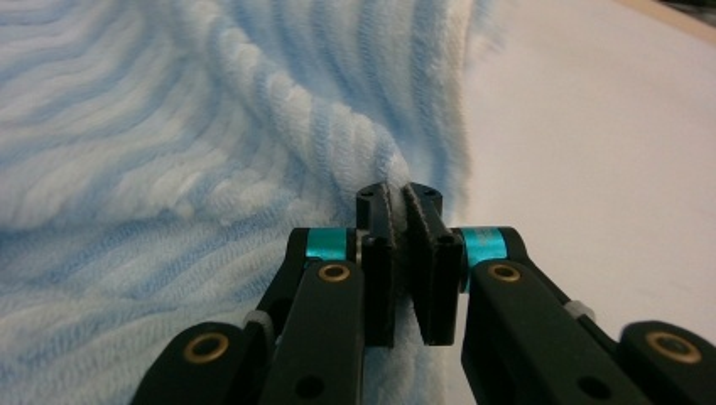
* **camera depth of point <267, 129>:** 5.0 in.
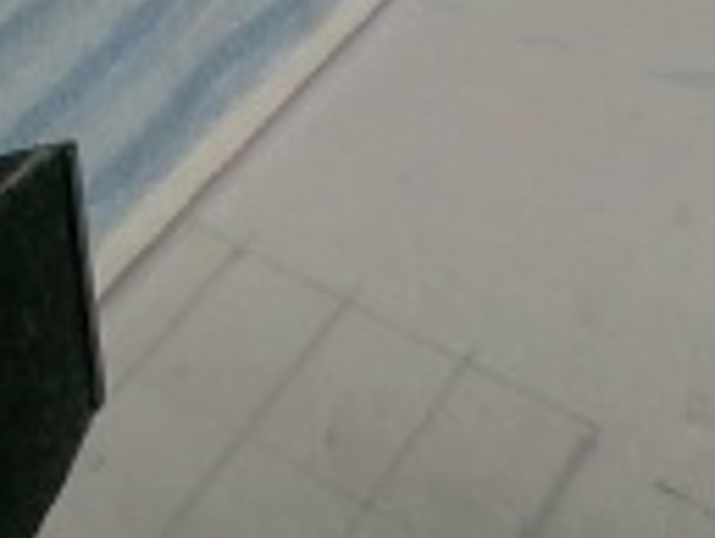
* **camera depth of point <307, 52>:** 7.9 in.
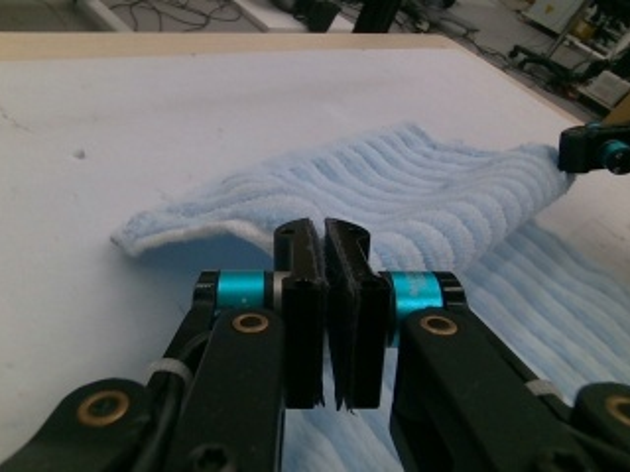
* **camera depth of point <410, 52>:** 19.7 in.
